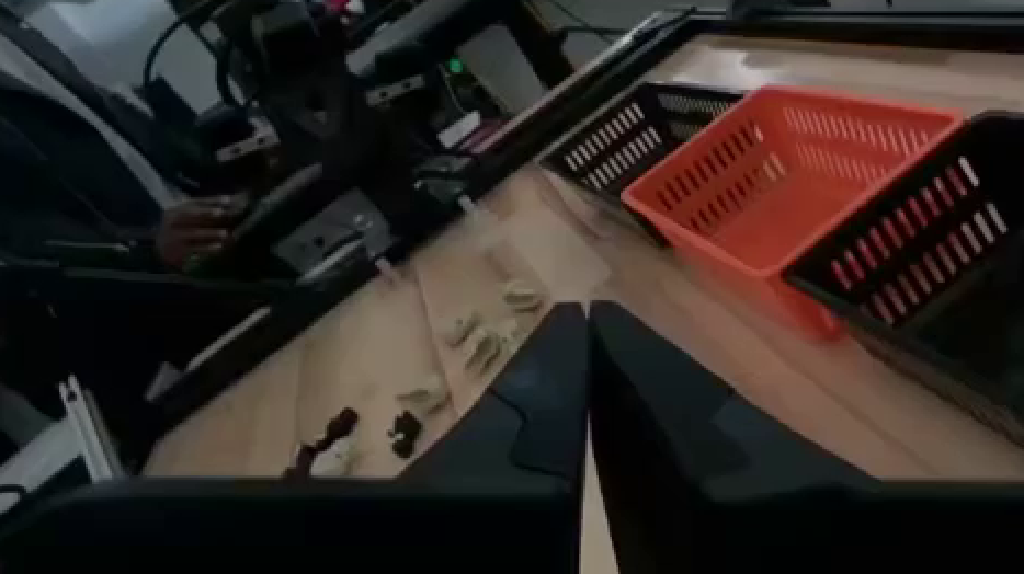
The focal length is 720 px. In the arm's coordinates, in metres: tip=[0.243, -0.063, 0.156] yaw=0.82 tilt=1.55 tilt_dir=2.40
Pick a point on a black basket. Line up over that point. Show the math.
Black basket: at (1014, 272)
Where the gripper would land: below the picture
Error right in the picture ≈ 0.118 m
Error up in the picture ≈ 0.158 m
Picture right, in the arm's axes = (cos(yaw), sin(yaw)) = (cos(0.82), sin(0.82)) = (0.682, 0.731)
Picture up, in the arm's axes = (-sin(yaw), cos(yaw)) = (-0.731, 0.682)
Move = error right × picture right + error up × picture up = 0.118 × (0.682, 0.731) + 0.158 × (-0.731, 0.682) = (-0.035, 0.194) m
Goal = tip + move = (0.243, -0.063) + (-0.035, 0.194) = (0.208, 0.131) m
Length of the move = √((-0.035)² + 0.194²) = 0.197 m
Lined up before moving (within 0.02 m)? 0.197 ≥ 0.02, so no
